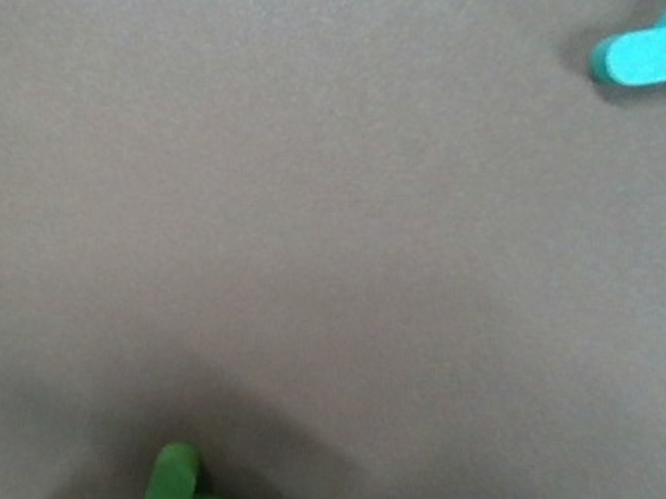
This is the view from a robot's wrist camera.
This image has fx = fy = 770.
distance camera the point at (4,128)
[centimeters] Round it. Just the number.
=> 14
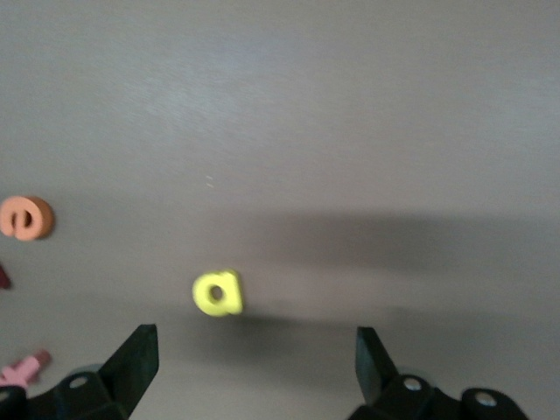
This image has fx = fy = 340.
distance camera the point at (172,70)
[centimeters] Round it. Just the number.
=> 18
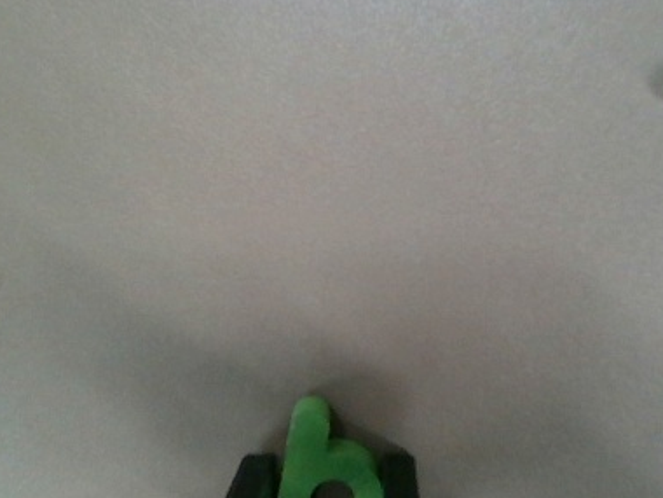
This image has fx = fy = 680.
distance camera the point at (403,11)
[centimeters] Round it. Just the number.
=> 14
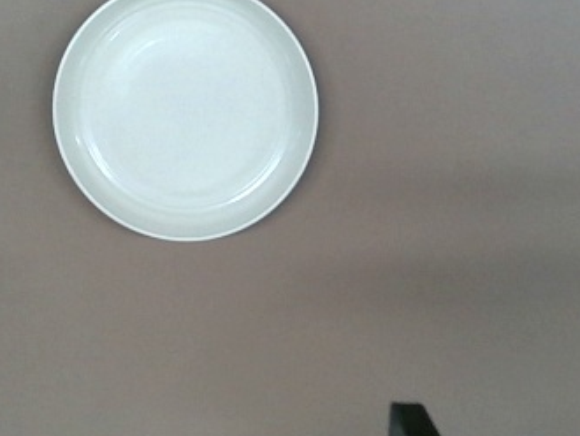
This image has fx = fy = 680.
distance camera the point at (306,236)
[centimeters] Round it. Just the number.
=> 56
